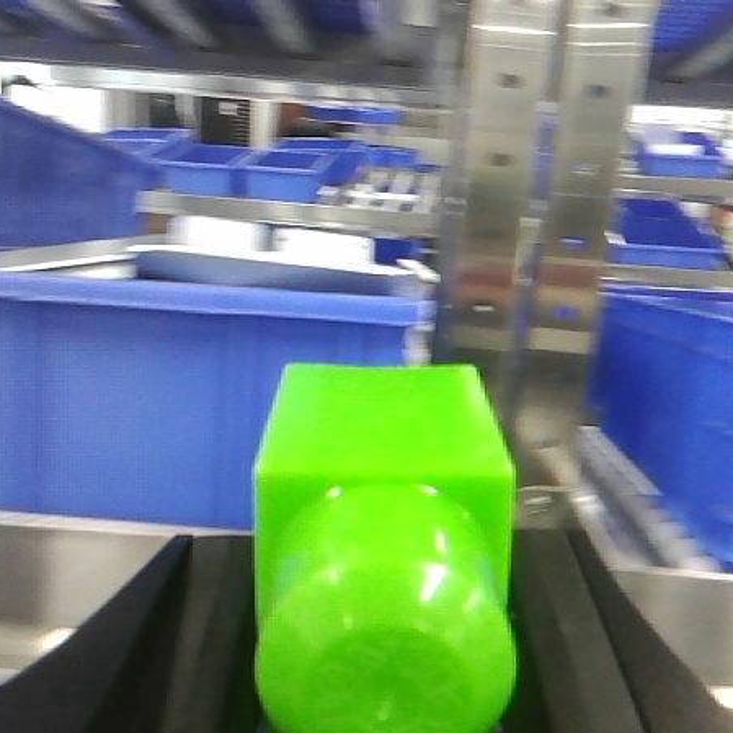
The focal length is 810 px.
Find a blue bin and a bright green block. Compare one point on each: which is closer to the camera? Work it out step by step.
Blue bin: pixel (139, 392), depth ≈ 49.2 cm
Bright green block: pixel (384, 539), depth ≈ 8.4 cm
Compare the depths: 8.4 < 49.2
Closer: bright green block
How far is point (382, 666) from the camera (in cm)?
8.2
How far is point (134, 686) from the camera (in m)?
0.083
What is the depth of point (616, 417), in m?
0.790
